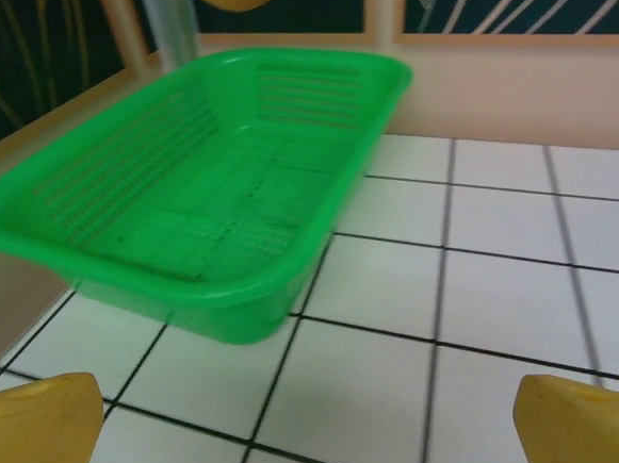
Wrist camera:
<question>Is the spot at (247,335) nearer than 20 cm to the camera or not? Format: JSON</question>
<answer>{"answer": false}</answer>
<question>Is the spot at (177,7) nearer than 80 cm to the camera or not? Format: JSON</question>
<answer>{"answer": true}</answer>
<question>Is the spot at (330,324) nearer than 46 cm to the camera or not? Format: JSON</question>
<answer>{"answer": true}</answer>
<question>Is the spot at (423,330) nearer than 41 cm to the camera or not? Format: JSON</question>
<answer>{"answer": true}</answer>
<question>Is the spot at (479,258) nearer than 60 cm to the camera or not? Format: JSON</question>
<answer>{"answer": true}</answer>
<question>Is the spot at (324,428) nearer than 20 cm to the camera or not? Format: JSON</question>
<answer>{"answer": false}</answer>
